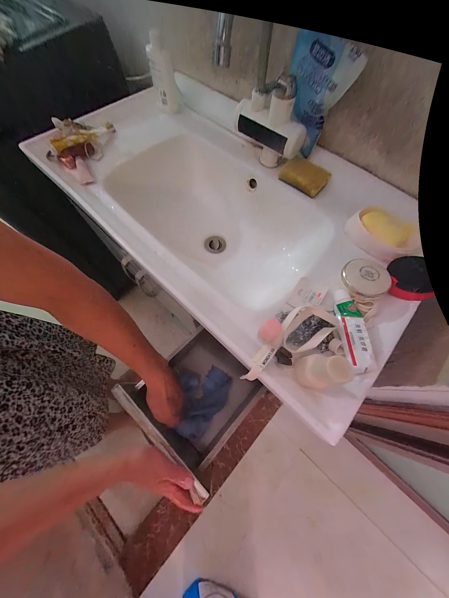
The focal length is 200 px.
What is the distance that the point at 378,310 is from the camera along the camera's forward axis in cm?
32.5

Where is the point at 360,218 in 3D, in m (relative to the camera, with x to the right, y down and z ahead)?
(0.270, -0.159, 0.400)

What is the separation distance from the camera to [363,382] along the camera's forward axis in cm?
27.5

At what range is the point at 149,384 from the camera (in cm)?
35.1

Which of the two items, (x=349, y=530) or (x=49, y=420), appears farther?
(x=349, y=530)

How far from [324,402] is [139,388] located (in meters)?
0.347

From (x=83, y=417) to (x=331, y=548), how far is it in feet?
3.321

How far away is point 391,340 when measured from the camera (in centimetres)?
30.5

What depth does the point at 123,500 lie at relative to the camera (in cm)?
93.7

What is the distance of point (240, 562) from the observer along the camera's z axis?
74.5 centimetres

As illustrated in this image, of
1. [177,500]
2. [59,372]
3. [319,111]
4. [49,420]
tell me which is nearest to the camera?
[177,500]

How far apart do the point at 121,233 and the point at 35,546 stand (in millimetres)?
941

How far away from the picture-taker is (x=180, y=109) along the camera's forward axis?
57.6cm

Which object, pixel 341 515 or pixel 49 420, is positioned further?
pixel 341 515

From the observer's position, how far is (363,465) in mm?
834

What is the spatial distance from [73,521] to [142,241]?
1.000m

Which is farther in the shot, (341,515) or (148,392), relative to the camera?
(341,515)

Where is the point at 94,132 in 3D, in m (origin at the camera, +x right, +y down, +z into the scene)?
(-0.279, -0.359, 0.436)

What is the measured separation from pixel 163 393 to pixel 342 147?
635 mm

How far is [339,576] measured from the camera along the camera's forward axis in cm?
72.6

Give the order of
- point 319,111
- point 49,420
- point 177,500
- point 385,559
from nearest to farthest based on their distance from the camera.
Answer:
point 177,500, point 319,111, point 49,420, point 385,559

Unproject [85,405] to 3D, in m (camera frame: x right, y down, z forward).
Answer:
(-0.406, 0.312, 0.591)

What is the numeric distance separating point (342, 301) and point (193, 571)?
3.614 feet
